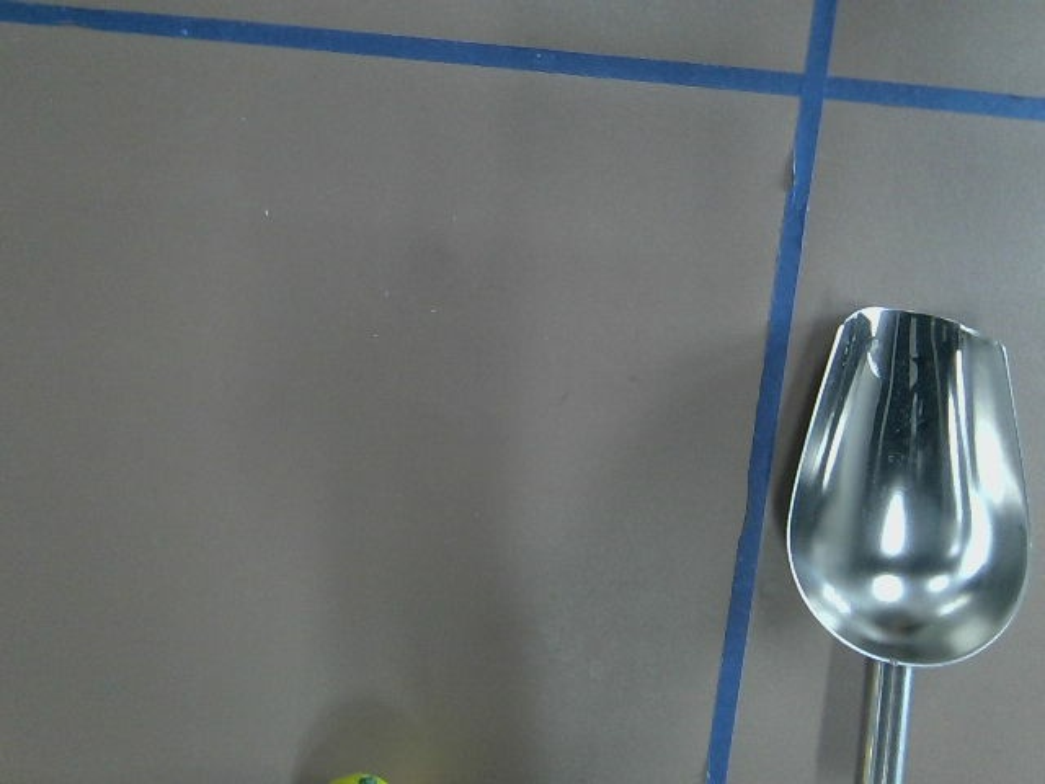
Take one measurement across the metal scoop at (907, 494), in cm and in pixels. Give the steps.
Real span ≈ 20.2 cm
Endpoints: (907, 311), (907, 747)
Span in the image = 747 - 311 = 436 px
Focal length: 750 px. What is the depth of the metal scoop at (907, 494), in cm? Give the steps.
Depth = focal length · real span / span in the image = 750 · 20.2 / 436 = 34.7 cm
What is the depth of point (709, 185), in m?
0.337
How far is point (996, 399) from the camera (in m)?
0.330
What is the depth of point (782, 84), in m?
0.333
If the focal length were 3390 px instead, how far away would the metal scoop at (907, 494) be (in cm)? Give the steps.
Depth = focal length · real span / span in the image = 3390 · 20.2 / 436 = 157.1 cm
